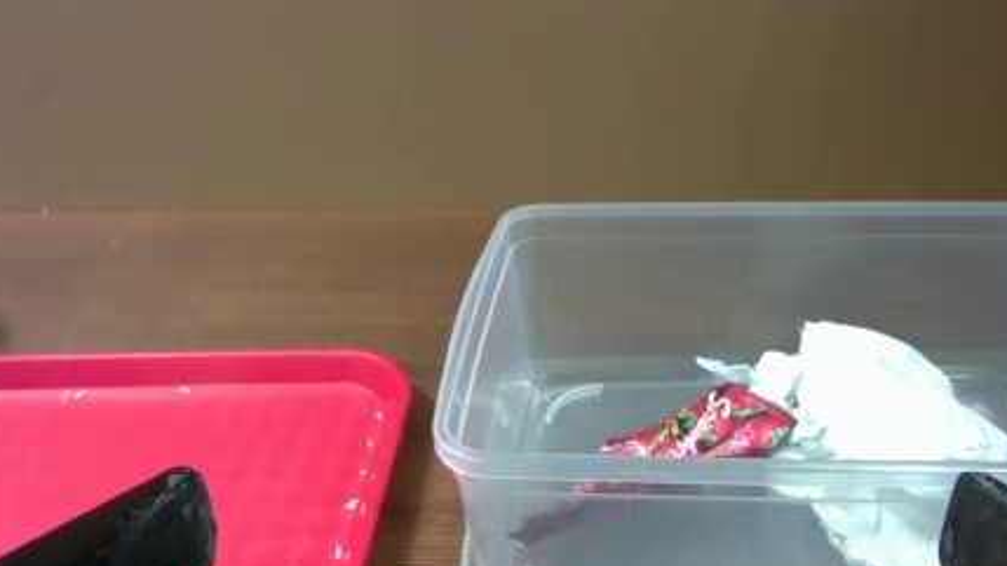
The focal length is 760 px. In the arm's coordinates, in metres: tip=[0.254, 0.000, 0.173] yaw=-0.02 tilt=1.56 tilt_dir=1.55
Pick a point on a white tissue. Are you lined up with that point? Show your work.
White tissue: at (869, 395)
Where the gripper would land if it went straight down: below the image
Gap right in the image ≈ 0.114 m
Gap up in the image ≈ 0.181 m
Image right, in the arm's axes = (cos(yaw), sin(yaw)) = (cos(-0.02), sin(-0.02)) = (1.000, -0.020)
Image up, in the arm's axes = (-sin(yaw), cos(yaw)) = (0.020, 1.000)
Move = gap right × image right + gap up × image up = 0.114 × (1.000, -0.020) + 0.181 × (0.020, 1.000) = (0.118, 0.179) m
New position = tip + move = (0.254, 0.000) + (0.118, 0.179) = (0.372, 0.179) m
Distance to move = √(0.118² + 0.179²) = 0.214 m
Lined up (within 0.02 m)? 0.214 ≥ 0.02, so no
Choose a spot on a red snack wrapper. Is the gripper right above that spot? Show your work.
Red snack wrapper: at (728, 426)
Where the gripper would land if it went straight down: below the image
Gap right in the image ≈ 0.065 m
Gap up in the image ≈ 0.210 m
Image right, in the arm's axes = (cos(yaw), sin(yaw)) = (cos(-0.02), sin(-0.02)) = (1.000, -0.020)
Image up, in the arm's axes = (-sin(yaw), cos(yaw)) = (0.020, 1.000)
Move = gap right × image right + gap up × image up = 0.065 × (1.000, -0.020) + 0.210 × (0.020, 1.000) = (0.069, 0.209) m
New position = tip + move = (0.254, 0.000) + (0.069, 0.209) = (0.323, 0.209) m
Distance to move = √(0.069² + 0.209²) = 0.220 m
Lined up (within 0.02 m)? 0.220 ≥ 0.02, so no
